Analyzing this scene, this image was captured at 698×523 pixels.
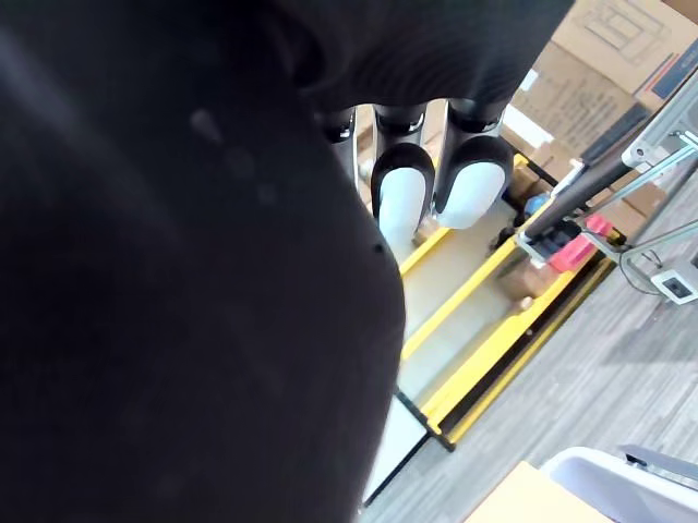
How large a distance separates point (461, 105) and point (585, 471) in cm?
51.6

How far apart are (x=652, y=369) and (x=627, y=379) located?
0.10 m

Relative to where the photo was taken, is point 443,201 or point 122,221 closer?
point 122,221

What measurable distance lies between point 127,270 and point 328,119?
5.7 centimetres

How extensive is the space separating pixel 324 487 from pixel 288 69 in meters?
0.07

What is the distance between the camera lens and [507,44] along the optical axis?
0.06 metres

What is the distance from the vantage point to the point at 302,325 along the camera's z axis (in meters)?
0.05

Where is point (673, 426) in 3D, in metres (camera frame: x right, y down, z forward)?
(0.961, 0.439, 0.938)

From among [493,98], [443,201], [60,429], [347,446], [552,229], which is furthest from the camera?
[552,229]

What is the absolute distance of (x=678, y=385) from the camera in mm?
1036

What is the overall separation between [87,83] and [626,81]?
156.1cm

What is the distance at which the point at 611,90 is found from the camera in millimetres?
1108

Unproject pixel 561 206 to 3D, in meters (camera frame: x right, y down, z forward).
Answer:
(0.847, -0.259, 1.271)

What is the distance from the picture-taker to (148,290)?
4.1 cm

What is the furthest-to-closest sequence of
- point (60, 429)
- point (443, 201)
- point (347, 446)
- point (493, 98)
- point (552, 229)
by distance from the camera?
point (552, 229), point (443, 201), point (493, 98), point (347, 446), point (60, 429)

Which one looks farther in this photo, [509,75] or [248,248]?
[509,75]

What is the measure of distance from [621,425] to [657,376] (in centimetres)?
22.4

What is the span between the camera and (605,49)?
109.9cm

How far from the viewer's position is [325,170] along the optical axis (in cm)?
5.7

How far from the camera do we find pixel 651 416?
1029mm

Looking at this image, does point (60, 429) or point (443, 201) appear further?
point (443, 201)

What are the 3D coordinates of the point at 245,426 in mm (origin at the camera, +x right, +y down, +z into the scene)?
(-13, 21, 46)

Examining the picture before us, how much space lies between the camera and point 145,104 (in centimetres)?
4.3
